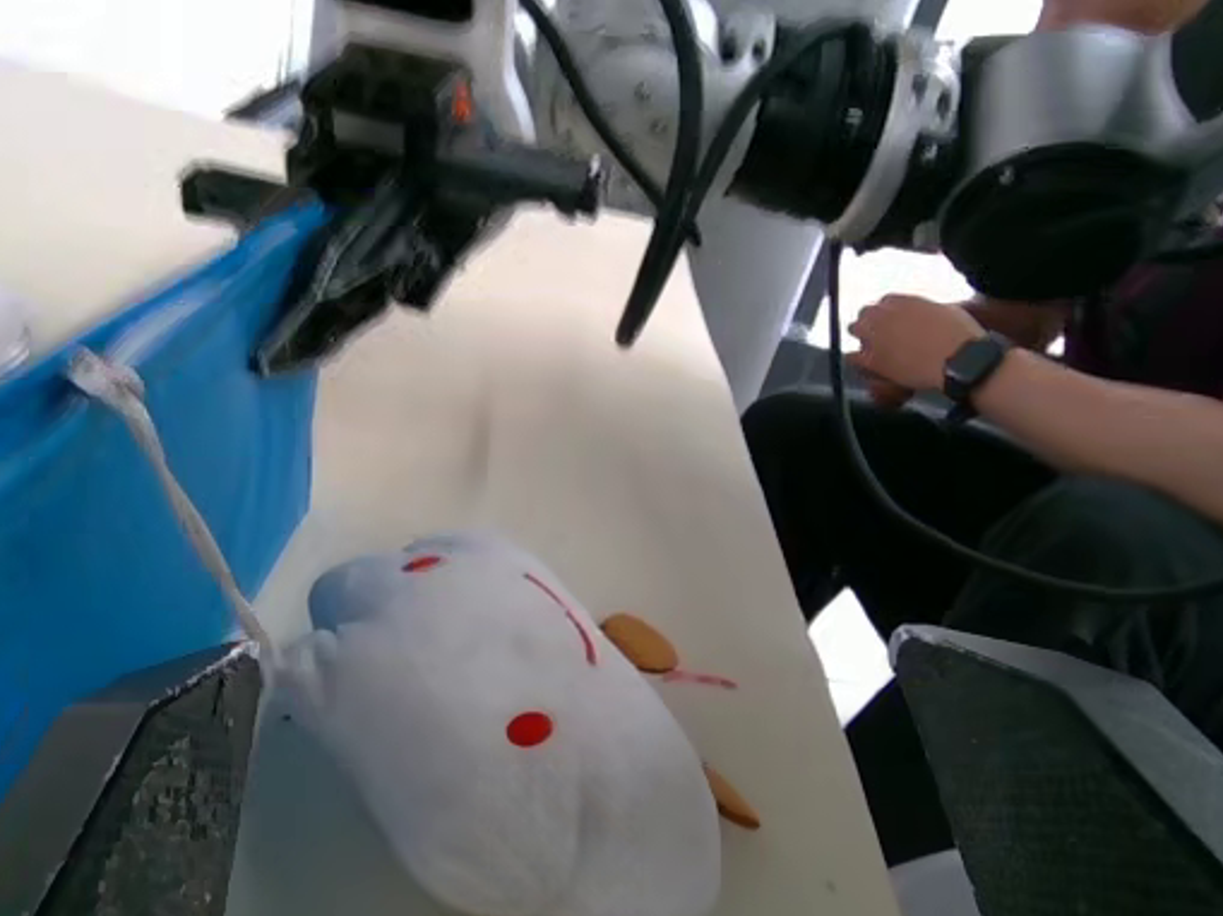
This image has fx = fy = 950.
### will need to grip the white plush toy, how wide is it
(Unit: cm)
6.1 centimeters

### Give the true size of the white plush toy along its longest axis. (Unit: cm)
9.0 centimeters

